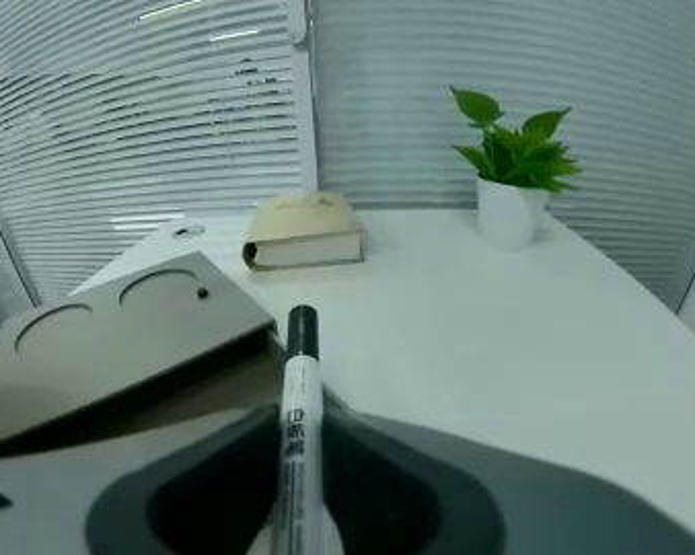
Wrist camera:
Input: For the log: distance between the box seen at (128, 336) and pixel (463, 149)?
a) 115 mm b) 910 mm c) 230 mm d) 457 mm
Output: d
Input: Which is at less depth: the box seen at (128, 336) or pixel (50, 77)?
a) pixel (50, 77) b) the box seen at (128, 336)
Output: b
Input: Which object, the marker seen at (299, 457) or pixel (469, 288), has more distance to the camera?
a) pixel (469, 288) b) the marker seen at (299, 457)
Output: a
Input: Relative to pixel (463, 149), how far back does pixel (315, 192) sit?
a) 153 mm b) 331 mm c) 720 mm
Output: a
Input: Depth reading at pixel (122, 11)?
a) 835 mm b) 92 mm c) 192 mm d) 400 mm
Output: d
Input: Can you tell how far pixel (235, 54) is from the camera?
a) 219 mm b) 465 mm
Output: b
